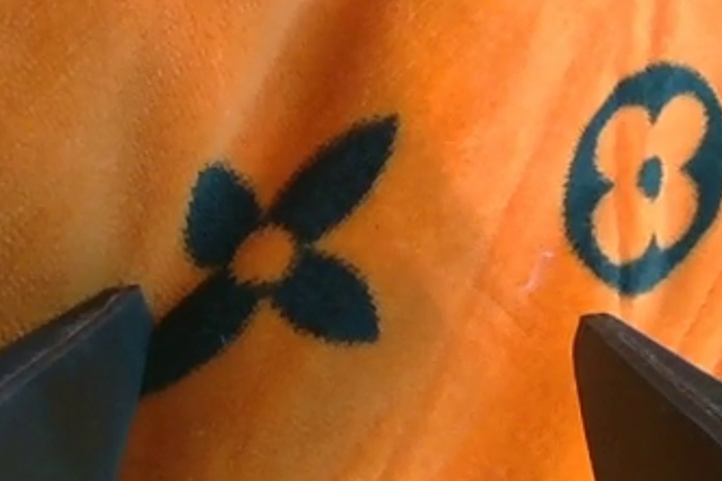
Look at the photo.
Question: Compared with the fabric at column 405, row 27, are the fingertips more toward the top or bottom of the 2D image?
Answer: Bottom.

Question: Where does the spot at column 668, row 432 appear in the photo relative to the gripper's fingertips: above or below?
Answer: Below.

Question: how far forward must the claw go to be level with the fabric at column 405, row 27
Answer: About 40 millimeters.

